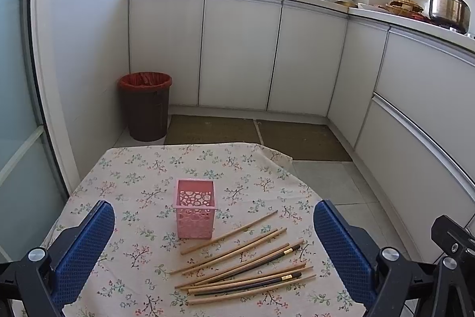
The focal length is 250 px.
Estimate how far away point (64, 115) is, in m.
0.68
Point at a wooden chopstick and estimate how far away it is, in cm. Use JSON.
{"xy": [214, 240], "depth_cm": 45.2}
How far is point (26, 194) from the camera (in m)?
0.37
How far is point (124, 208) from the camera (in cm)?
50.5
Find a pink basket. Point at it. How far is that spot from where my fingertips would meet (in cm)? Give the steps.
Where the fingertips would meet: at (215, 199), depth: about 13.1 cm
Pink basket: at (194, 220), depth: about 42.6 cm
Ahead = object depth - fingertip depth = 42.6 - 13.1 = 29.5 cm
Right of the fingertips: about -3.8 cm
Down from the fingertips: about 12.0 cm
Distance = sqrt(ahead^2 + right^2 + down^2) = sqrt(29.5^2 + (-3.8)^2 + 12.0^2) = 32.1 cm
